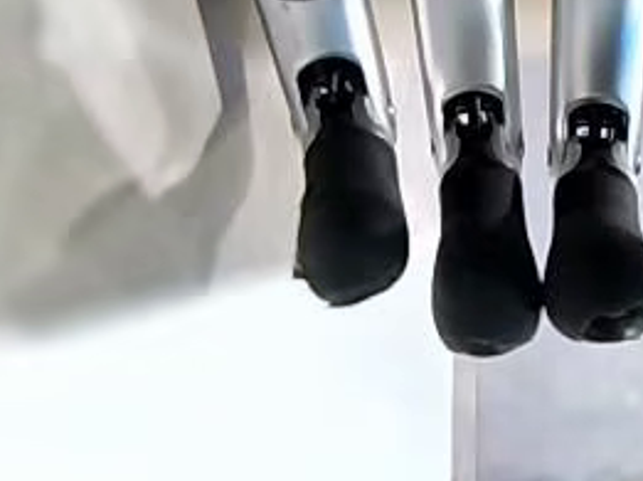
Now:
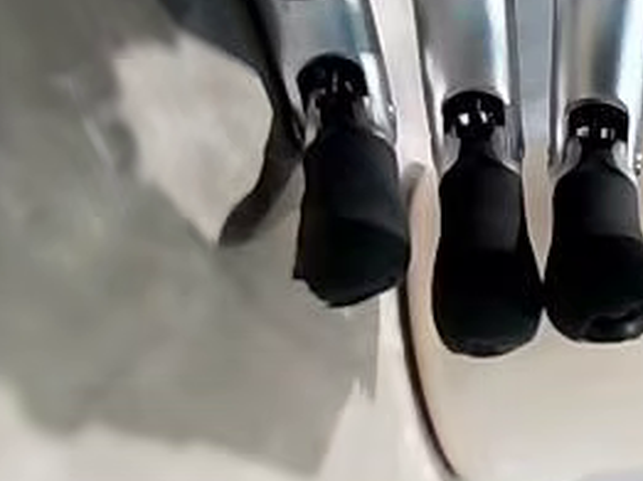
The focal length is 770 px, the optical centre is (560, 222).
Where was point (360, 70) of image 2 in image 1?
on the gripper
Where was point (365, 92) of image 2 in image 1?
on the gripper
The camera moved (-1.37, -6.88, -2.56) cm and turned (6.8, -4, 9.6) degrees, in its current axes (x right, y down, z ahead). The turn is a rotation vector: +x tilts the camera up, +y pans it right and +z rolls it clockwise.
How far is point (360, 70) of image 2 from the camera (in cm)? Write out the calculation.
Same point in image 1: it moves with the camera, so can't triangulate
Depth by eye ≈ 12.9 cm
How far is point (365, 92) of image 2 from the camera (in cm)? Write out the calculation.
Same point in image 1: it moves with the camera, so can't triangulate
Depth by eye ≈ 13.0 cm
